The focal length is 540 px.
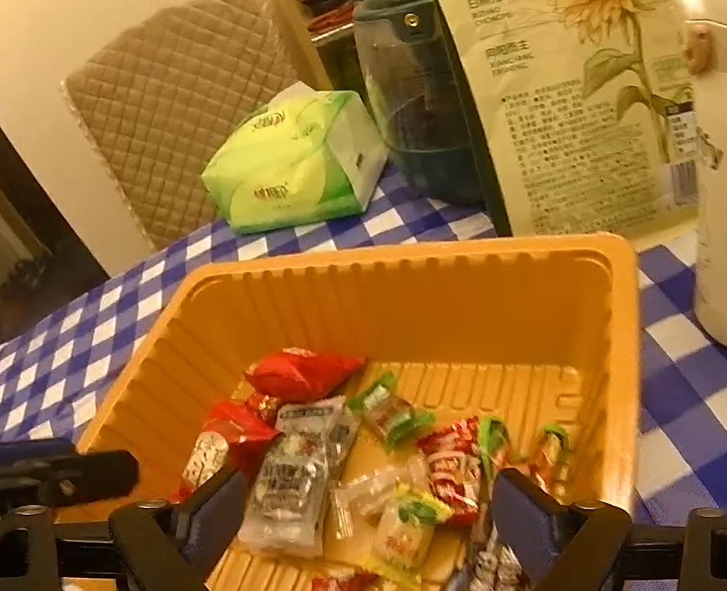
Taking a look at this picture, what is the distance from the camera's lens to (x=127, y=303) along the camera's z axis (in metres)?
0.497

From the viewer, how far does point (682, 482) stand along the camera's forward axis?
201 millimetres

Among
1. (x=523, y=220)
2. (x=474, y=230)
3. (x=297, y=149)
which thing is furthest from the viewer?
(x=297, y=149)

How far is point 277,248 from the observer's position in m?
0.461

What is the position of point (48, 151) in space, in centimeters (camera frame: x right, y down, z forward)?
(-76.9, -36.9, 116.3)

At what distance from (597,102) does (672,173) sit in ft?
0.221

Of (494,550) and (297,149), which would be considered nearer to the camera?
(494,550)

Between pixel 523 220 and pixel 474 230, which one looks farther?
pixel 474 230

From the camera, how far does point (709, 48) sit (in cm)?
15.7

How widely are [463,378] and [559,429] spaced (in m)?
0.066

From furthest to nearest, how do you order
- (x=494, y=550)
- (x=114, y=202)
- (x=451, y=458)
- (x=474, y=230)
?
1. (x=114, y=202)
2. (x=474, y=230)
3. (x=451, y=458)
4. (x=494, y=550)

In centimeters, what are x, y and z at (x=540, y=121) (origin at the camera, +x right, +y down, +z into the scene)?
(9.6, -9.7, 28.1)

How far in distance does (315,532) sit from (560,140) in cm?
24.0

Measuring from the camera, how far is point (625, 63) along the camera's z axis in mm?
272

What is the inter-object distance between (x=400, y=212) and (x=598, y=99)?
0.191 meters

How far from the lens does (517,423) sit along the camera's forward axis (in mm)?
255

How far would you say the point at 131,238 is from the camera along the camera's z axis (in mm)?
1349

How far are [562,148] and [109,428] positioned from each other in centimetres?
29.6

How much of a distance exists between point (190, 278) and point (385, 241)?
0.144 m

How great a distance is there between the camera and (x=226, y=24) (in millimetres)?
886

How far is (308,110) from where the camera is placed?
0.425 meters

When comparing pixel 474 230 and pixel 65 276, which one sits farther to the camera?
pixel 65 276

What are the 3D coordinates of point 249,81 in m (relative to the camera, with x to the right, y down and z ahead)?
(-0.209, -0.396, 0.947)
